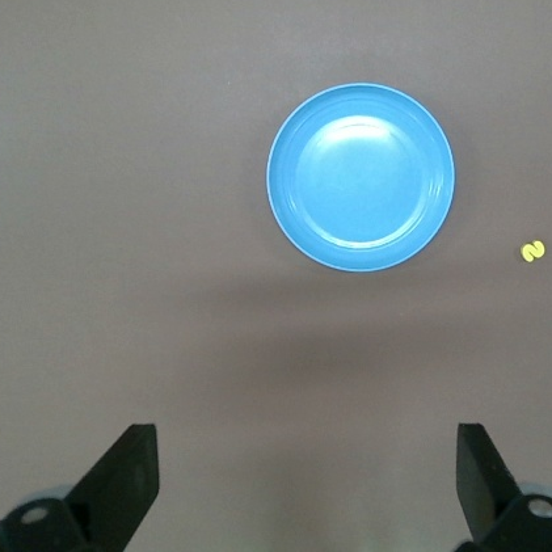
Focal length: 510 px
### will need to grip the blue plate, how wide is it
The real width of the blue plate is roughly 19.7 centimetres.

